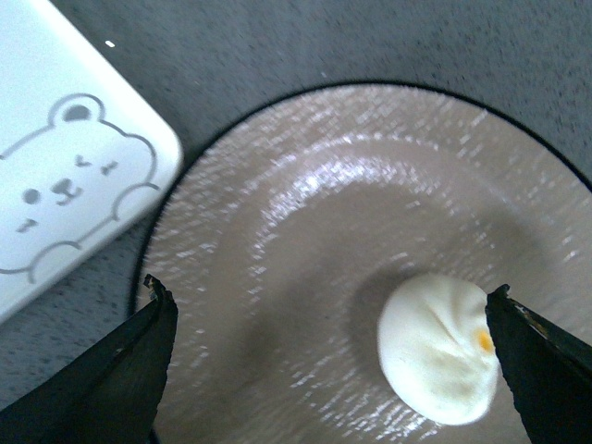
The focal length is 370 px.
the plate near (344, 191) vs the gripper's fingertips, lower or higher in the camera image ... higher
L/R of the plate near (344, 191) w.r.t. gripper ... right
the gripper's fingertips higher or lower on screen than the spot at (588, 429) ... higher
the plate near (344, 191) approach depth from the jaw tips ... 10.1 centimeters
